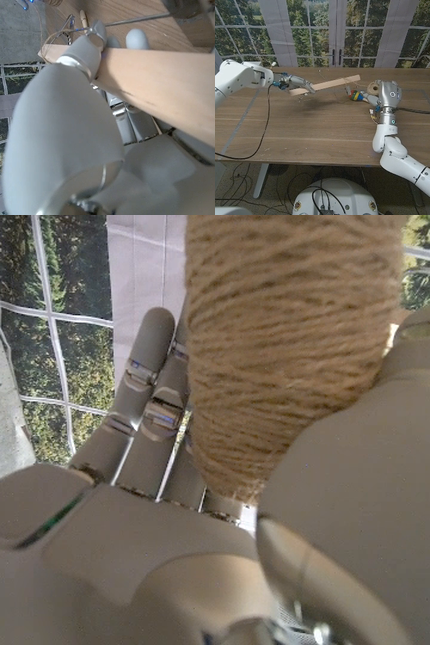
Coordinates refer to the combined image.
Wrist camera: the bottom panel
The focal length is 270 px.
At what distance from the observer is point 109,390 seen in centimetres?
62.8

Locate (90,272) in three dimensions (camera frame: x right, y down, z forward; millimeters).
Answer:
(-239, -279, 513)

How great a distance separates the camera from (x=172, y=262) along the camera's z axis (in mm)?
499

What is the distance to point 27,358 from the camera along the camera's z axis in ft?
1.97

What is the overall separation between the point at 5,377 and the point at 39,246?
0.36 m

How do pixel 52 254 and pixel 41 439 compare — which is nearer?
pixel 52 254

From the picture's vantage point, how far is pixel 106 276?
51.6cm

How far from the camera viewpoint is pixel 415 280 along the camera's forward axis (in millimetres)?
477

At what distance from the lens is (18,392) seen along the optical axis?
2.117 ft

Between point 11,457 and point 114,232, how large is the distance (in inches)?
25.09

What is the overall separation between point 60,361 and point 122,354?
0.15m

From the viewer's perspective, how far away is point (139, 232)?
48.0cm

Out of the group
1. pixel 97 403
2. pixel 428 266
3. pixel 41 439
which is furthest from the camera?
pixel 41 439

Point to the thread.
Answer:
(283, 341)

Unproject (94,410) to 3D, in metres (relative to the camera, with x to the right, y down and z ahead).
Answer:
(-0.302, -0.045, 0.657)

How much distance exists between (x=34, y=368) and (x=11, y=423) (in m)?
0.23

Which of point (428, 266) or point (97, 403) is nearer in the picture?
point (428, 266)

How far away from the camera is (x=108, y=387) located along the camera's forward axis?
62.5 centimetres
